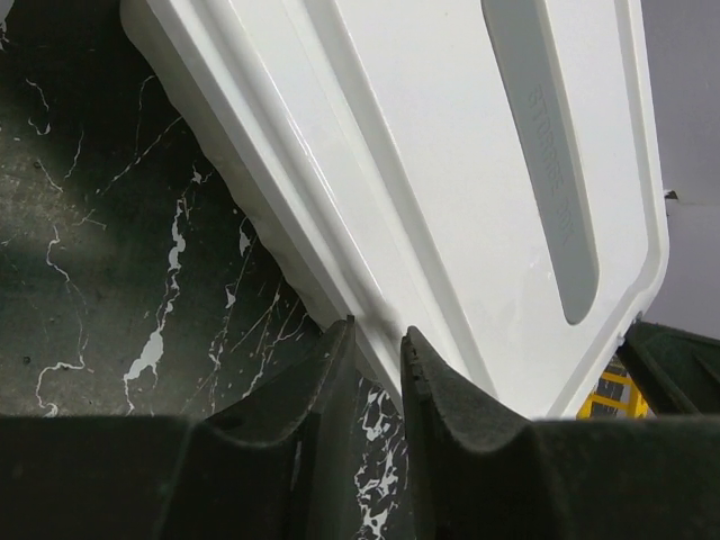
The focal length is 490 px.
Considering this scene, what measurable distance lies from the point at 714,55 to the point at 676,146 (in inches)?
7.97

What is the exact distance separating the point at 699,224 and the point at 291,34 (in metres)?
0.861

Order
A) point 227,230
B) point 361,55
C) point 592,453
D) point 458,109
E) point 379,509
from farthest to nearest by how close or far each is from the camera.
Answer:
point 379,509 > point 227,230 > point 458,109 > point 361,55 > point 592,453

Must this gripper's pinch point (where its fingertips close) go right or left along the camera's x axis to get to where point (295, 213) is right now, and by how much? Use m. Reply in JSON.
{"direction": "left", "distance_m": 0.021}

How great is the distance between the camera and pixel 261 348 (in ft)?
1.002

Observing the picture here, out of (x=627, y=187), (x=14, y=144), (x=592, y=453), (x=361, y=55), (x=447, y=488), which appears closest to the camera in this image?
(x=592, y=453)

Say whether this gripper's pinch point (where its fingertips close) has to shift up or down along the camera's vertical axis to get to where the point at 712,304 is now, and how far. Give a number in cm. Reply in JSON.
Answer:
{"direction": "down", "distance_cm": 3.3}

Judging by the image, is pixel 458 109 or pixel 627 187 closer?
pixel 458 109

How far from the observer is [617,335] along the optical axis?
26.6 cm

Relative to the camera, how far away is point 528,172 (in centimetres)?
17.9

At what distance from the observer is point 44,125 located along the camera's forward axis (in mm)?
219

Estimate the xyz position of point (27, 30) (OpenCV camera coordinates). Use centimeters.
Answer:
(-14.1, -10.1, 21.1)

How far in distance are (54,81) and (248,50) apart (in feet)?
0.534

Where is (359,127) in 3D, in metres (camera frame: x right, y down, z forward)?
(0.000, -0.038, 0.129)

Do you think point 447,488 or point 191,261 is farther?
point 191,261

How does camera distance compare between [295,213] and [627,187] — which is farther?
[627,187]

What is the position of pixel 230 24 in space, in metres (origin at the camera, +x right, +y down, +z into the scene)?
(-0.027, -0.051, 0.103)

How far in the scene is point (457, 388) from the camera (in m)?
0.093

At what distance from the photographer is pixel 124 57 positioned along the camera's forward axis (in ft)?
0.774

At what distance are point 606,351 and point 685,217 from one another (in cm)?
67.2

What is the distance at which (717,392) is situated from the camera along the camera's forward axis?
26.1 cm

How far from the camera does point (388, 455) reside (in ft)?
1.301

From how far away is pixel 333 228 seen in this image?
13.0 cm

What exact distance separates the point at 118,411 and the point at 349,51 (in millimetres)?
222

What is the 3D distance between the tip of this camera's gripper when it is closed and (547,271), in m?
0.093

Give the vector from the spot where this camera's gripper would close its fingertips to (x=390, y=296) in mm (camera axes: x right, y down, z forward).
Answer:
(5, -11, -4)

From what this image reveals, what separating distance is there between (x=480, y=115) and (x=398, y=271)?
0.059 m
